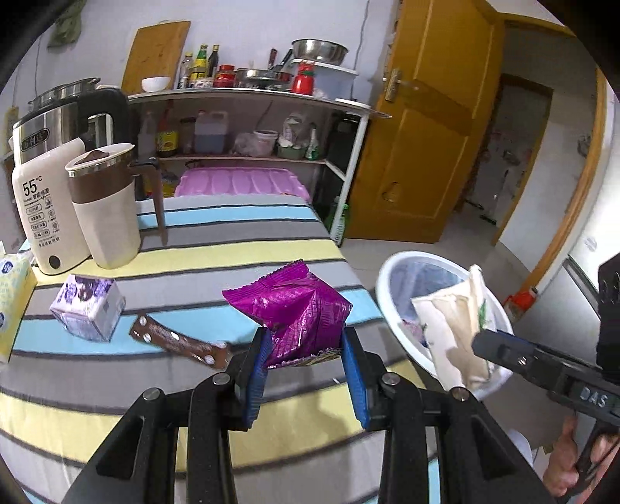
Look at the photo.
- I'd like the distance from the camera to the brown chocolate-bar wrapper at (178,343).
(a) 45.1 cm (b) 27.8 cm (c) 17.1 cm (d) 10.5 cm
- (c)
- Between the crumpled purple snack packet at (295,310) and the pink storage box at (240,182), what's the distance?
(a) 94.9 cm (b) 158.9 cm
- (a)
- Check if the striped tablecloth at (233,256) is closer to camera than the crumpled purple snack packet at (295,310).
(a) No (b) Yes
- (a)
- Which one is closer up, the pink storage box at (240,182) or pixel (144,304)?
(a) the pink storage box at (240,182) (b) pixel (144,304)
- (b)
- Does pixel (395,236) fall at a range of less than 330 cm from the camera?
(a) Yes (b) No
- (a)
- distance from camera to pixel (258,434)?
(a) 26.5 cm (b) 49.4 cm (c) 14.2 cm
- (c)
